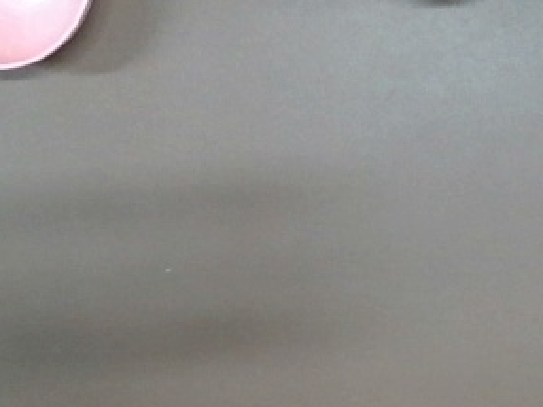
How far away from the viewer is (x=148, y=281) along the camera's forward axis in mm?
572

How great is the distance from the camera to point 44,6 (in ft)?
1.782

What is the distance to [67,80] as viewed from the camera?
21.97 inches

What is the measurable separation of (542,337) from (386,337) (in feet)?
0.403

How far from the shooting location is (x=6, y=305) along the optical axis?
1.916ft

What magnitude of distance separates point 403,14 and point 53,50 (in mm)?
241

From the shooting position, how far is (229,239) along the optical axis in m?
0.563

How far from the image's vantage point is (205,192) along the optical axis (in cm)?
56.0

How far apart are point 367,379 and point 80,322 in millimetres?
229

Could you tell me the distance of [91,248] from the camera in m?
0.573

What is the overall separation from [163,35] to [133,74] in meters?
0.036

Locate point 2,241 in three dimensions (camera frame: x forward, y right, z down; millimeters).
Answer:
(577, -202, 30)

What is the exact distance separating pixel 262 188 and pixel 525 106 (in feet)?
0.667

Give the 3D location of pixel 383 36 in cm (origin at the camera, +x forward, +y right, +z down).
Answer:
(53.5, 8.1, -11.9)

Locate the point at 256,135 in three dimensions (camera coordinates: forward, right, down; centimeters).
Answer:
(55.1, -1.0, -4.9)

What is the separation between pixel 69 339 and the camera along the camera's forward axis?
584 mm

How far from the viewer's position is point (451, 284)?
1.813 feet

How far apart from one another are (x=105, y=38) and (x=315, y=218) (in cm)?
19.8
